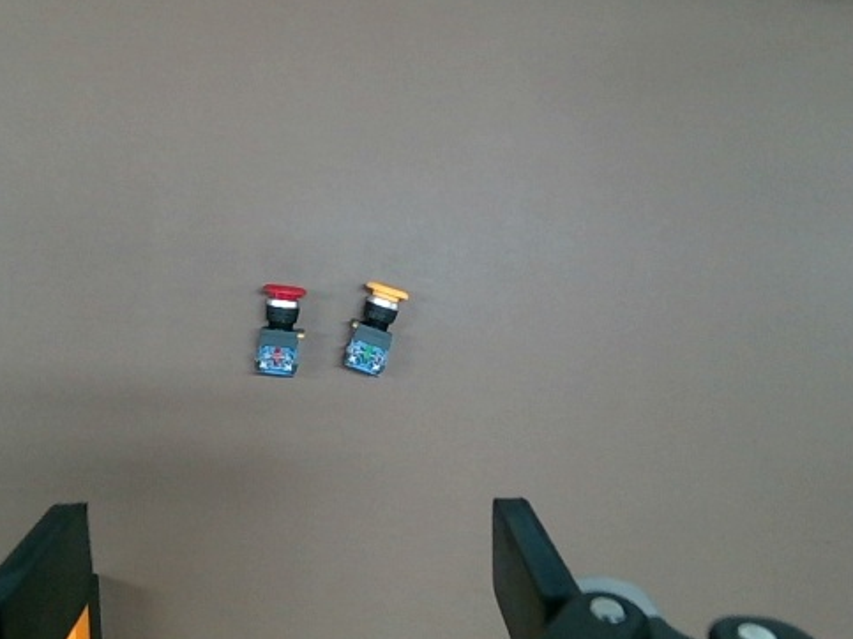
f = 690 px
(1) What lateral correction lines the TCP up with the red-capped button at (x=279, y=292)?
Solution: Left 3.4 cm.
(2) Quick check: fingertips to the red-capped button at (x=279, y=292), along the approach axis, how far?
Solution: About 43.2 cm.
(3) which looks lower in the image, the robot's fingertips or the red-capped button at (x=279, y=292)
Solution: The robot's fingertips.
